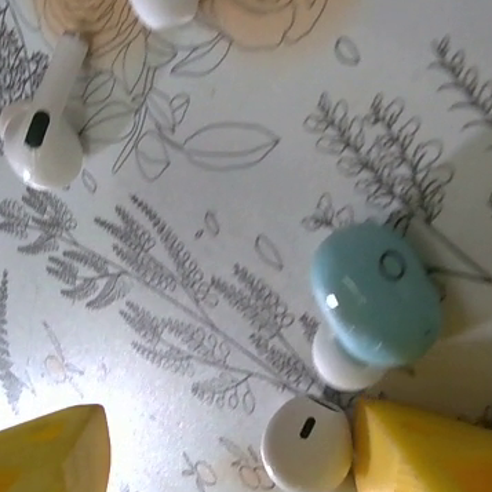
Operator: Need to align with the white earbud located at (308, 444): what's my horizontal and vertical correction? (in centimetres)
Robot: right: 1.3 cm; down: 0.3 cm
